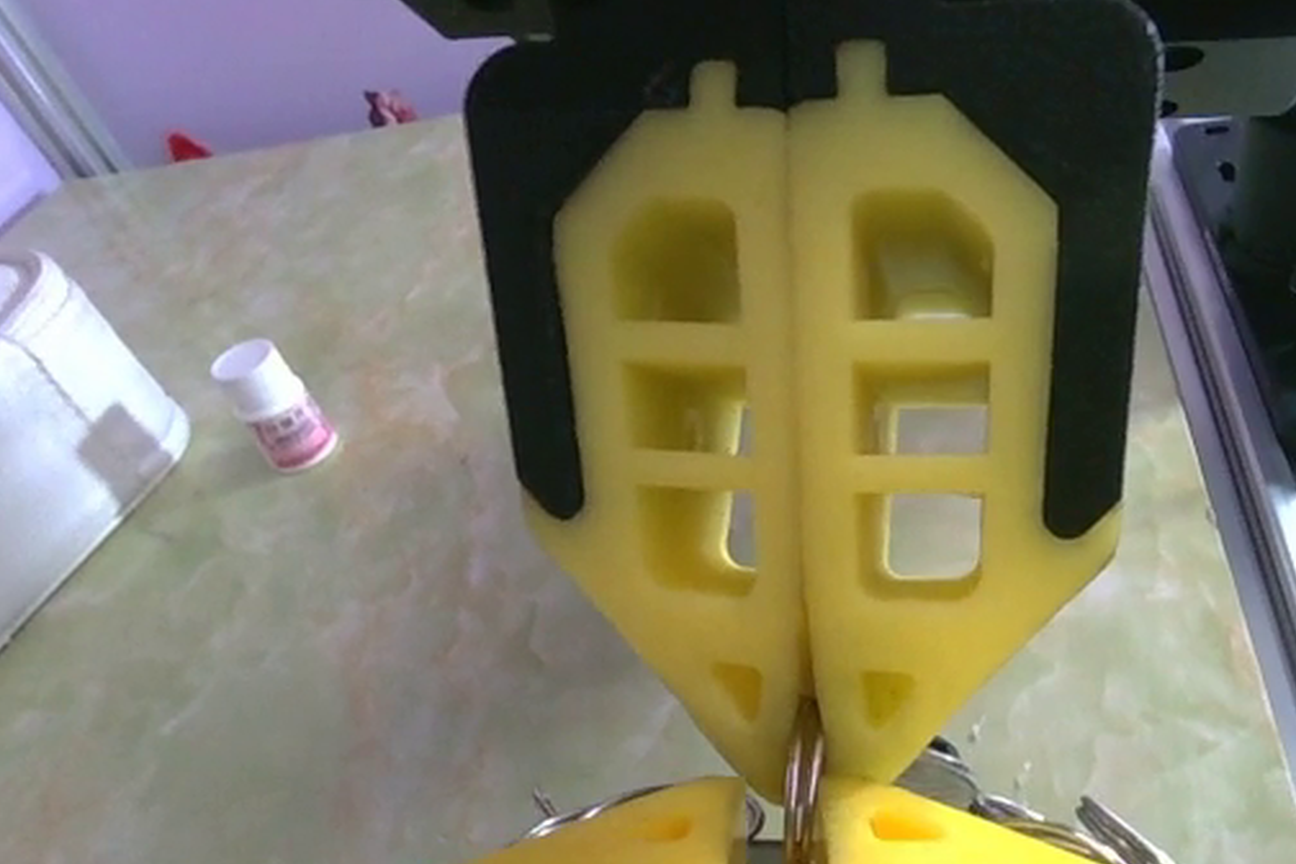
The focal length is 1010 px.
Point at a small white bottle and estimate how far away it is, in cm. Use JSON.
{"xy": [266, 394], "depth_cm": 39.4}
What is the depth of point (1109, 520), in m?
0.081
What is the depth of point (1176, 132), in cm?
44.6
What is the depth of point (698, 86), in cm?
7.8
